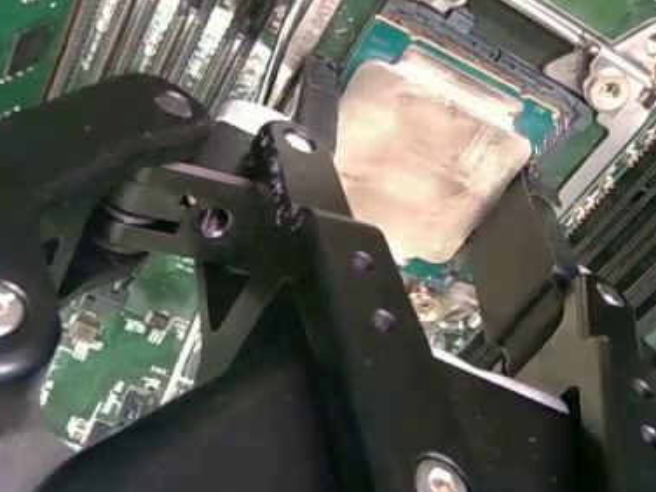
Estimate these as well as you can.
The actual distance between pixel (522, 314) and pixel (557, 140) is close to 0.045 m.
Pixel (105, 157) lies at roughly 0.088 m from the camera.
In terms of distance to the camera, between pixel (456, 51) and pixel (395, 292) the larger belongs to pixel (456, 51).
Between pixel (615, 54) and pixel (356, 253), the more distant from the lens is pixel (615, 54).
Given pixel (522, 314) and pixel (557, 140), the farther one from the lens is pixel (557, 140).
The distance of pixel (395, 292) from pixel (456, 51) is about 0.071 m.
A string stretched from pixel (105, 157) to pixel (615, 54) would measure 0.100 m.
